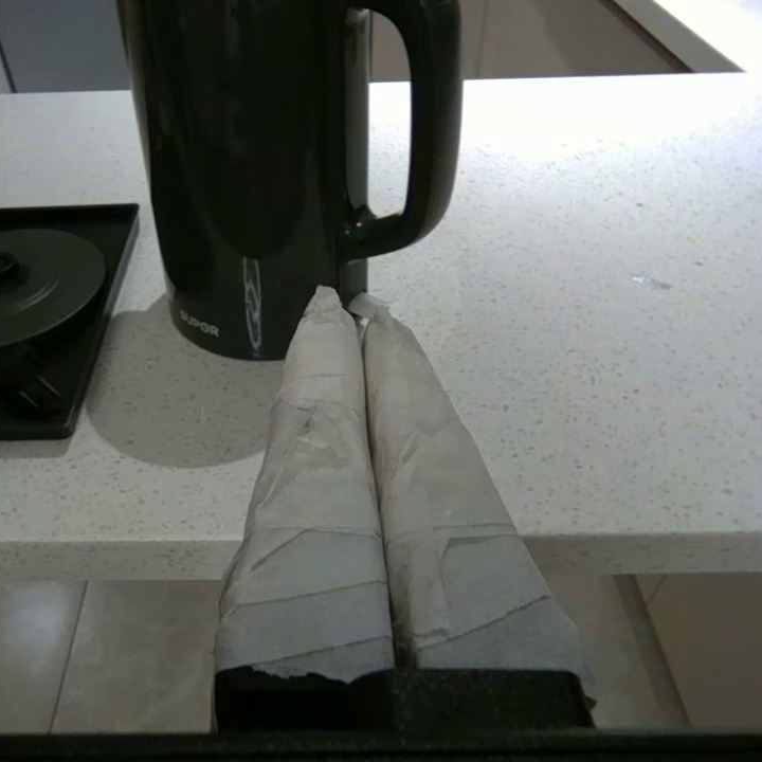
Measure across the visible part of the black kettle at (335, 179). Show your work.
Real size: about 16.4 cm
Endpoints: (149, 179), (453, 179)
Apparent size = 453 - 149 = 304 px
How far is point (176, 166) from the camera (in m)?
0.355
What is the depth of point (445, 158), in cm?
32.0
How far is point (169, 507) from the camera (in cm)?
35.5
